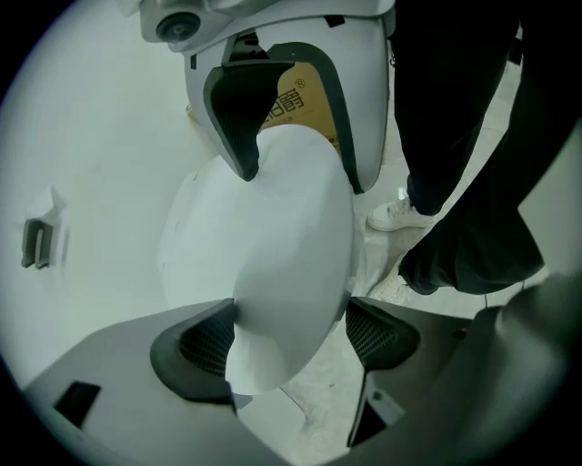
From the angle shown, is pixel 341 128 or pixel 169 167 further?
pixel 169 167

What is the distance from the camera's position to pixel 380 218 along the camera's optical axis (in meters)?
0.535

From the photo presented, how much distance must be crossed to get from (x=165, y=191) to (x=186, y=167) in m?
0.161

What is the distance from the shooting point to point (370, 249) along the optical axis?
556 millimetres

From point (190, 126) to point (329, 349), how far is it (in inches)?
47.49

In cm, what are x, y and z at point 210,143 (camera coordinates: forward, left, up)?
(62.6, 45.5, 49.6)

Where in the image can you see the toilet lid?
(281, 237)

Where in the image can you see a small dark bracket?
(37,244)

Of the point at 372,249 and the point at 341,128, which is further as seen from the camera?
the point at 372,249

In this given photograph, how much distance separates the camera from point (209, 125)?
0.088 m

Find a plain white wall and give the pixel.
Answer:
[90, 136]

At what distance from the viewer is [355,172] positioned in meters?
0.085

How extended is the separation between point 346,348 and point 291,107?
938mm

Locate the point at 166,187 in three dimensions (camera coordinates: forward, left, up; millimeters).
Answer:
(487, 575, 207)

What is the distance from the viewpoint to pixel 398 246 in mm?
510

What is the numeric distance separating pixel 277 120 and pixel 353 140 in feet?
1.969

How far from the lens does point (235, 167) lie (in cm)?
12.2

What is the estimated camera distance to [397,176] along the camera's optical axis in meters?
0.551

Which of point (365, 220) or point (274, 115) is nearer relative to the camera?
point (274, 115)

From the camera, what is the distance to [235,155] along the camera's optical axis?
111 millimetres
